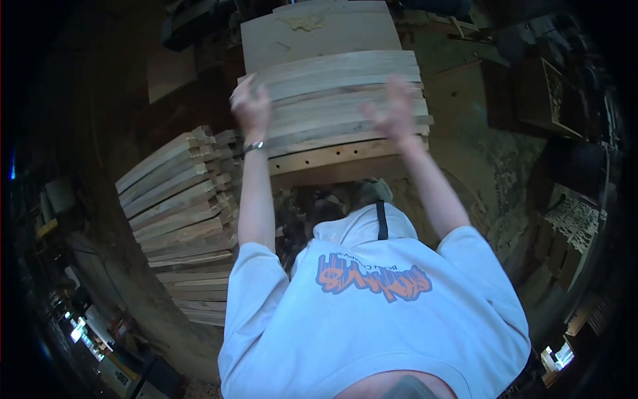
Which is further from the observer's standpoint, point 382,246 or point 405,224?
point 405,224

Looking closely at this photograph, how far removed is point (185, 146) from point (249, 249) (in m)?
0.323

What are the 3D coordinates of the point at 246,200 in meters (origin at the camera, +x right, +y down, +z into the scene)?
(-0.146, -0.004, 0.367)

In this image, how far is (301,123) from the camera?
465mm

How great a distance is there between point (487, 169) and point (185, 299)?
82.69 inches

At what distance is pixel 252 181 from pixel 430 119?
45.7 centimetres

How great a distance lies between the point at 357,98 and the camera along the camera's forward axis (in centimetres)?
44.4

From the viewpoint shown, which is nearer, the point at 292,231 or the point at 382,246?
the point at 382,246

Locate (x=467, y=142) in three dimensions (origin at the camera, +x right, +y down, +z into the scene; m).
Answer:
(1.055, -0.433, 1.181)

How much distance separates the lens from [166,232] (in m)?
0.502

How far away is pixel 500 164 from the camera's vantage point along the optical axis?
4.078 feet

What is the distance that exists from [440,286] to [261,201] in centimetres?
33.8

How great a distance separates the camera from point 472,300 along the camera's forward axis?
19.1 centimetres

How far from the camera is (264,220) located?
1.220ft

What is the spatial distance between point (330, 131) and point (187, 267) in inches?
24.21

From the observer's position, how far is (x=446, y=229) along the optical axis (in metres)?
0.348

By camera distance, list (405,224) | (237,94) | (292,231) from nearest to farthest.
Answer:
(237,94)
(405,224)
(292,231)

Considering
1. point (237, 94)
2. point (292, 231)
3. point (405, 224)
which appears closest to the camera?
point (237, 94)

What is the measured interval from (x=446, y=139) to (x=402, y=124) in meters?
1.074

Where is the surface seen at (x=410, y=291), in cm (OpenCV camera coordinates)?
(12.3, 12.7, 25.2)

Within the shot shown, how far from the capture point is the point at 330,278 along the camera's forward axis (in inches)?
11.17

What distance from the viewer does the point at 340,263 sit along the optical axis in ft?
1.031
